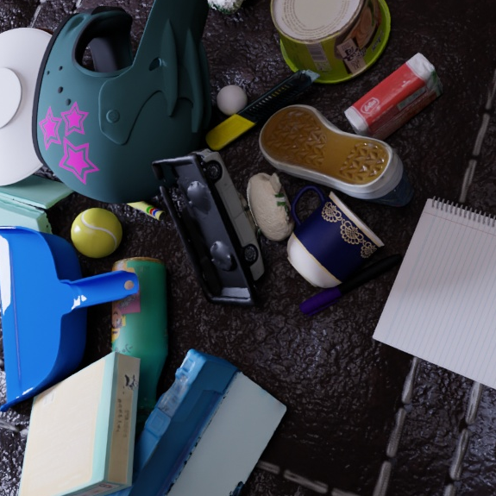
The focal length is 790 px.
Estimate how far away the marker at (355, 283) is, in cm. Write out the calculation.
Edge pixels: (301, 312), (402, 257)
True size across the line of sight: about 13.4 cm
Apparent size = sqrt((402 - 301)^2 + (312 - 257)^2) = 115 px
Distance from the camera = focal length * true size / apparent size = 790 * 13.4 / 115 = 92.1 cm
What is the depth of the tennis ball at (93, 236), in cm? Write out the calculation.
Edge pixels: (70, 233), (122, 233)
True size across the line of sight: about 6.8 cm
Apparent size = 122 - 70 = 52 px
Distance from the camera = focal length * true size / apparent size = 790 * 6.8 / 52 = 103.3 cm
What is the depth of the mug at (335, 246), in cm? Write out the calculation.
Edge pixels: (295, 198), (361, 266)
True size across the line of sight: about 10.9 cm
Apparent size = sqrt((361 - 295)^2 + (266 - 198)^2) = 95 px
Distance from the camera = focal length * true size / apparent size = 790 * 10.9 / 95 = 90.6 cm
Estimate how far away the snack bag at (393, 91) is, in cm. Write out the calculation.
Edge pixels: (355, 132), (434, 68)
True size across the line of sight: about 12.0 cm
Apparent size = sqrt((434 - 355)^2 + (132 - 68)^2) = 102 px
Distance from the camera = focal length * true size / apparent size = 790 * 12.0 / 102 = 92.9 cm
